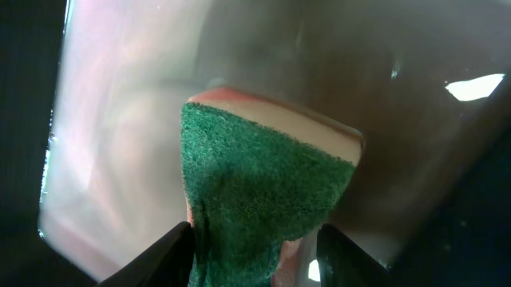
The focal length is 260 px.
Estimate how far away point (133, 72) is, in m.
0.114
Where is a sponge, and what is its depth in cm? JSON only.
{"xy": [263, 183], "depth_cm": 7.5}
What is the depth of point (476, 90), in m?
0.077
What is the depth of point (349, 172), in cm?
7.1
